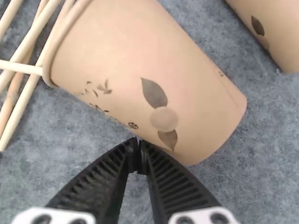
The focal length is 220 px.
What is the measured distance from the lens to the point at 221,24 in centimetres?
17.4

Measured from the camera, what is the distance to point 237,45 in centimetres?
17.1

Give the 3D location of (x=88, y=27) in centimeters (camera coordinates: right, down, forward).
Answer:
(-2.7, -3.8, 9.7)

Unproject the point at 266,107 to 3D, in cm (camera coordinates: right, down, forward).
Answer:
(8.9, -0.3, 16.4)

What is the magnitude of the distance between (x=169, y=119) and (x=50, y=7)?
0.389 feet

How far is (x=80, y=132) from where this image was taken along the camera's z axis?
0.14 m

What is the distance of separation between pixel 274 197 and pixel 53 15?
20.5cm

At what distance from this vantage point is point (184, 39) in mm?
106

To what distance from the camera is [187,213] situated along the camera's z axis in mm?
75

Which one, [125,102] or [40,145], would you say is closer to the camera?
[125,102]

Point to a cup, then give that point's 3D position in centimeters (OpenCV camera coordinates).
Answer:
[140, 77], at (-0.4, -1.6, 10.3)

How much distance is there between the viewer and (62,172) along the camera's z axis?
0.14 meters

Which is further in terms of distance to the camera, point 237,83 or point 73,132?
point 237,83

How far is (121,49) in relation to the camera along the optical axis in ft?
0.33

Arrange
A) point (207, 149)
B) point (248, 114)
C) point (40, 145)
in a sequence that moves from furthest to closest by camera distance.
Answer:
point (248, 114) → point (40, 145) → point (207, 149)

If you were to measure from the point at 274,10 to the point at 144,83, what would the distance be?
0.10 metres

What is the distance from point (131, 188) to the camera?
14.2 cm

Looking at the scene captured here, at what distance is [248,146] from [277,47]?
0.07 meters
